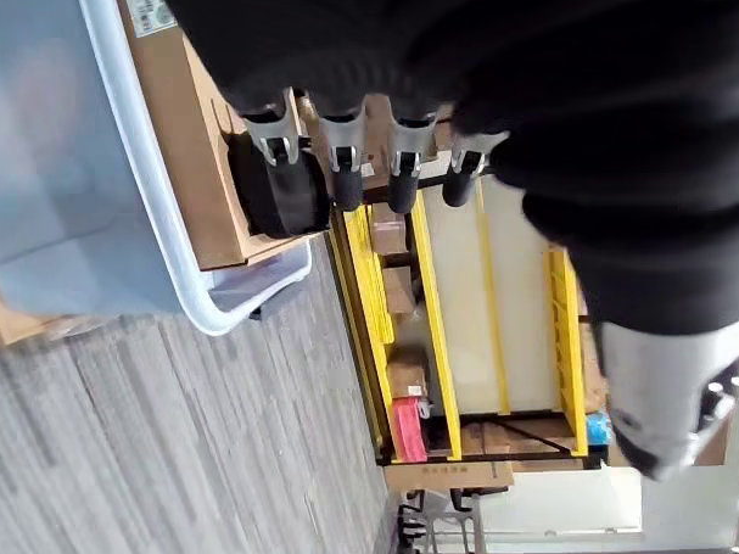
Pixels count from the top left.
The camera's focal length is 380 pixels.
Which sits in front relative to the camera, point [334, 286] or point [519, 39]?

point [519, 39]

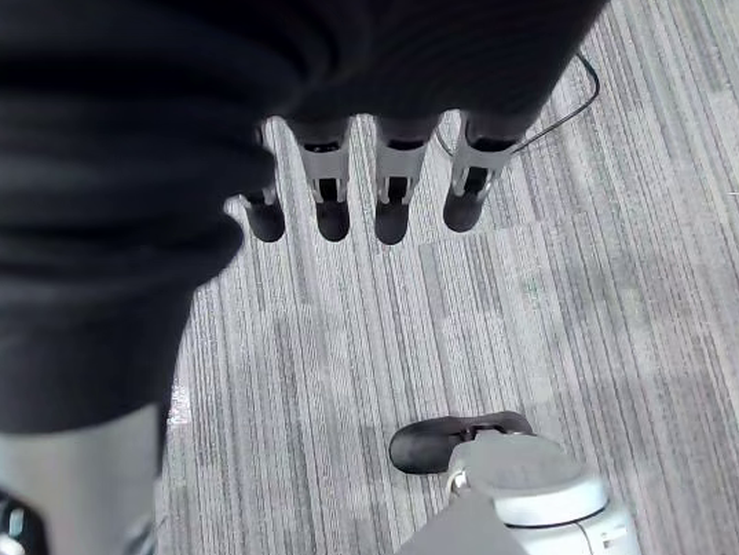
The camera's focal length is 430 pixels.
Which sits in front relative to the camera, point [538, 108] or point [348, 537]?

point [538, 108]

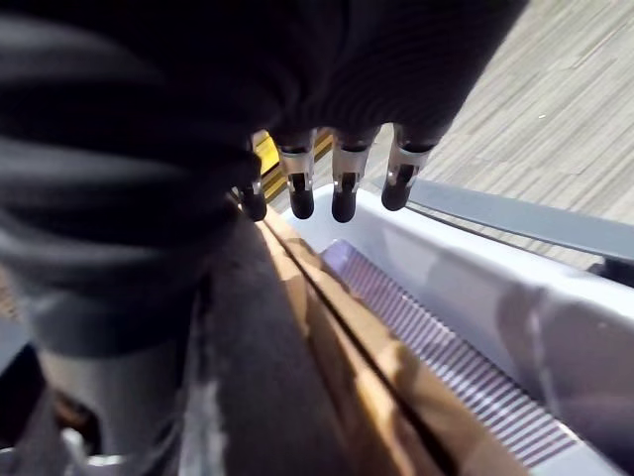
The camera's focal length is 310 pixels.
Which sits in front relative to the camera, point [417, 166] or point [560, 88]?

point [417, 166]

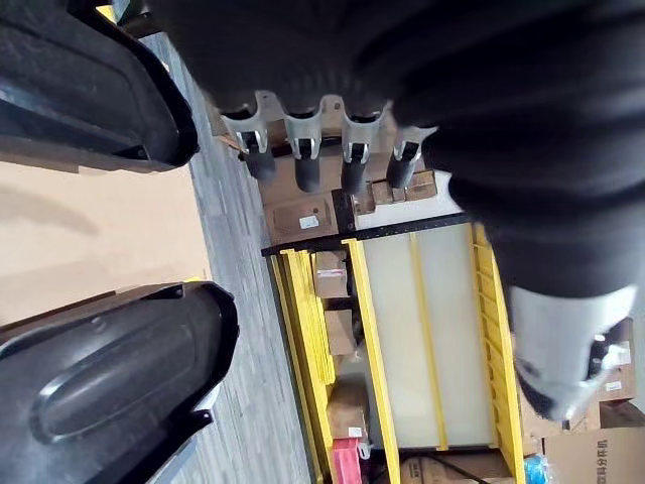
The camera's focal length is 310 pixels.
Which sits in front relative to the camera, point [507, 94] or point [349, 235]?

point [507, 94]

